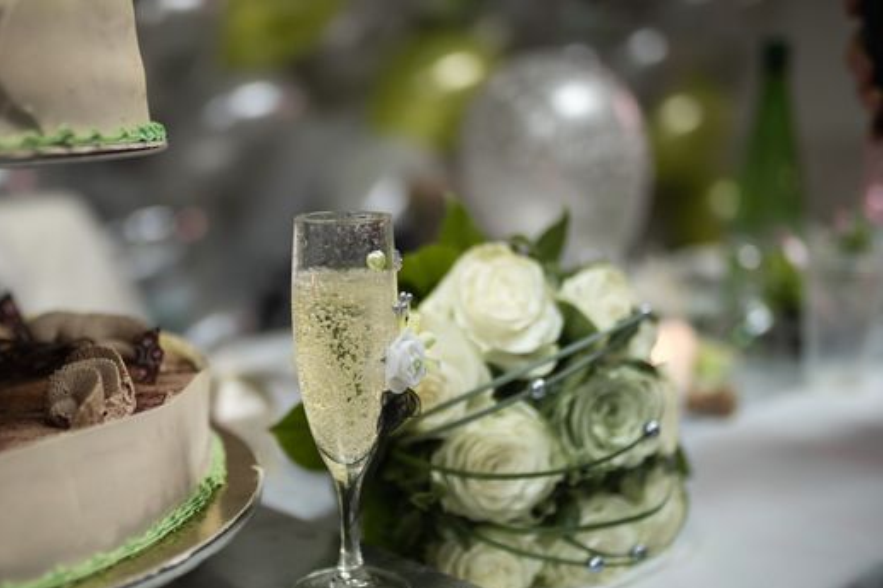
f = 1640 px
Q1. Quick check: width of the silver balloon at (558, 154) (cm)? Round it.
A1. I'd estimate 22 centimeters.

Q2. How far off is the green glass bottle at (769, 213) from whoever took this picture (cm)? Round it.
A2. It's about 161 centimeters away.

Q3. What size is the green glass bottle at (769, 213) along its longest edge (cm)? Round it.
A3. It's about 29 centimeters long.

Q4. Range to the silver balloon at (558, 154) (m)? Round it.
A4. About 1.63 meters.

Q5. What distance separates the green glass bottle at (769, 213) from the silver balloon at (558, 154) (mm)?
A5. About 215 millimeters, straight-line.

